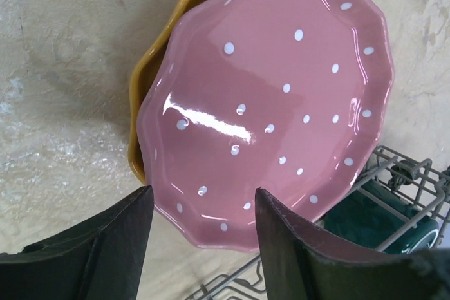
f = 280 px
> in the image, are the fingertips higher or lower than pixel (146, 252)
higher
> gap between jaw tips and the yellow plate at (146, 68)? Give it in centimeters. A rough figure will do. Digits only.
7
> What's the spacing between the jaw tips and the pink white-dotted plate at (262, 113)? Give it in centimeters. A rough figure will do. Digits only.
7
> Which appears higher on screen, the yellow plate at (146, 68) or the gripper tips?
the yellow plate at (146, 68)
